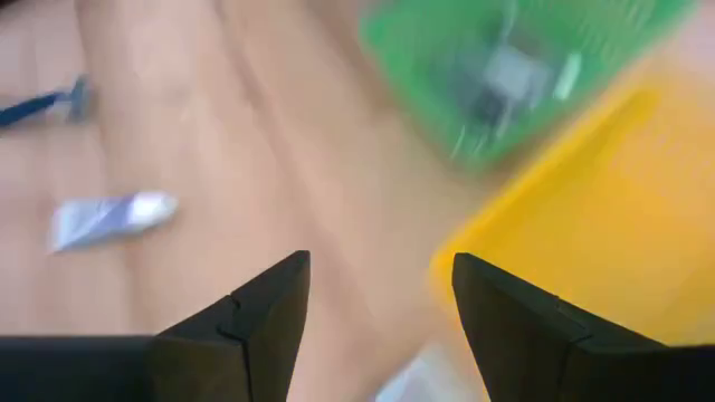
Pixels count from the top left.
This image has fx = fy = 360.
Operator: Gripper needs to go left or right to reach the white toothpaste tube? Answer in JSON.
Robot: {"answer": "left"}
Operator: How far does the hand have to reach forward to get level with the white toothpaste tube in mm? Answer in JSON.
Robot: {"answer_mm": 137}
